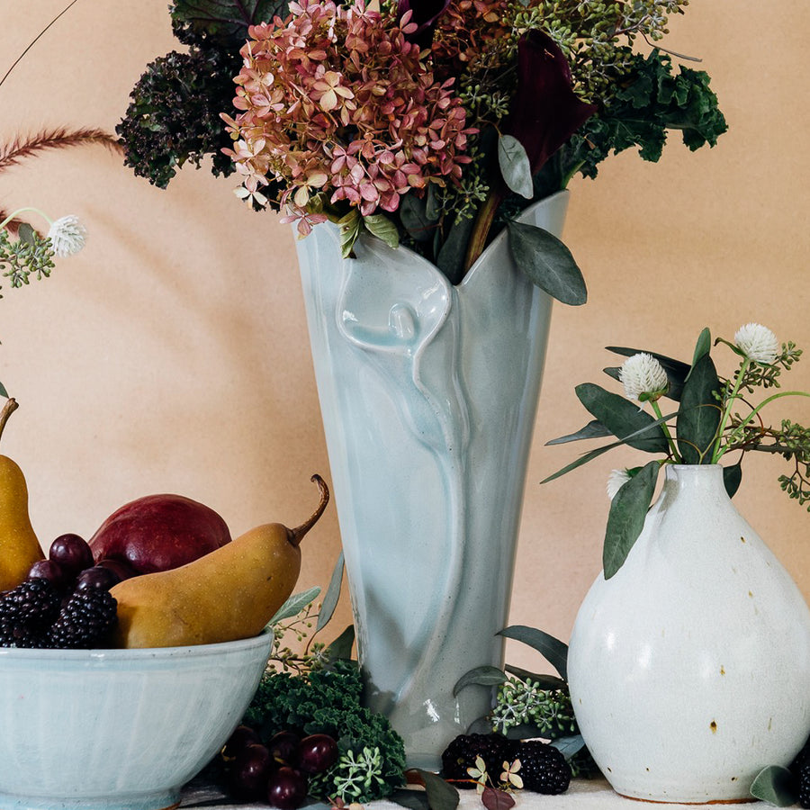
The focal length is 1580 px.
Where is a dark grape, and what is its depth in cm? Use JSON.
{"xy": [250, 772], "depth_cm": 75.8}
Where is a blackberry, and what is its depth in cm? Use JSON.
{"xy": [473, 750], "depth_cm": 79.0}
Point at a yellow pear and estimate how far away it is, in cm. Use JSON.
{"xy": [215, 590], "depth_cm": 74.5}
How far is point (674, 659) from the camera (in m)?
0.73
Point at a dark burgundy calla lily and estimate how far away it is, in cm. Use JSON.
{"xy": [534, 119], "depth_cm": 80.3}
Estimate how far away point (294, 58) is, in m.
0.76
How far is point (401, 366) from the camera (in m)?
0.82
